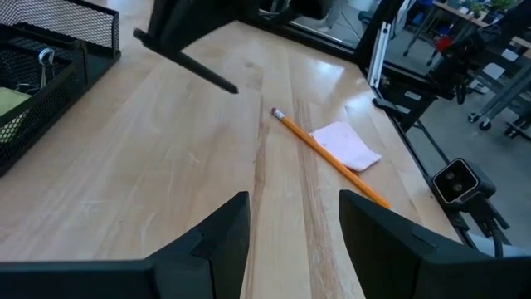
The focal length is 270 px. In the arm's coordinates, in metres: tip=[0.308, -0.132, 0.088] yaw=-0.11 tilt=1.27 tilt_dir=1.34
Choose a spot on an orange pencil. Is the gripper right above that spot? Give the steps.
Orange pencil: pixel (363, 187)
Spot straight below the gripper: (228, 294)
Gap right in the picture ≈ 0.129 m
Gap up in the picture ≈ 0.126 m
Picture right, in the arm's axes = (cos(yaw), sin(yaw)) = (cos(-0.11), sin(-0.11)) = (0.994, -0.110)
Picture up, in the arm's axes = (-sin(yaw), cos(yaw)) = (0.110, 0.994)
Move = gap right × picture right + gap up × picture up = 0.129 × (0.994, -0.110) + 0.126 × (0.110, 0.994) = (0.142, 0.111) m
Goal = tip + move = (0.308, -0.132) + (0.142, 0.111) = (0.450, -0.021) m
Length of the move = √(0.142² + 0.111²) = 0.180 m
Lined up (within 0.02 m)? 0.180 ≥ 0.02, so no
